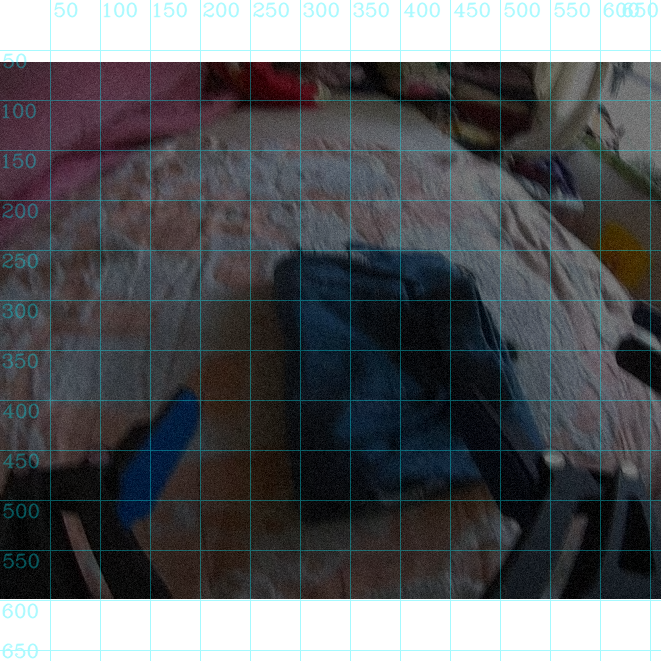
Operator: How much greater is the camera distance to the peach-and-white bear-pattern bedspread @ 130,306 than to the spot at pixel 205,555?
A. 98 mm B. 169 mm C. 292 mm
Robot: A
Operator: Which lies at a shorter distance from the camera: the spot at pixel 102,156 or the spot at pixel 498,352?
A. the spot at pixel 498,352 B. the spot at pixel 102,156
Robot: A
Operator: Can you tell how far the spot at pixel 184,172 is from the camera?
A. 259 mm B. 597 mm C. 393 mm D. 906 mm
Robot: C
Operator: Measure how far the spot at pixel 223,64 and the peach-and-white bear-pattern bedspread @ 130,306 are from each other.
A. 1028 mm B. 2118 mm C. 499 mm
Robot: A
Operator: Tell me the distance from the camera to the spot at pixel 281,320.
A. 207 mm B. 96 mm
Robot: A
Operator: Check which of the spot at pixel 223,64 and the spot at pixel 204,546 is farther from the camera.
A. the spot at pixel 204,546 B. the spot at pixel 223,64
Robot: B
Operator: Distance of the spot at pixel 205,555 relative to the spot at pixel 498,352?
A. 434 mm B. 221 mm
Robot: B
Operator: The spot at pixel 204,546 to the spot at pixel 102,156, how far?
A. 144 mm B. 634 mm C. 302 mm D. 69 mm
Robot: B
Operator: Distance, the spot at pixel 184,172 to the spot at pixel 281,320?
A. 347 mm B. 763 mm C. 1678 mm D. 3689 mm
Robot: A
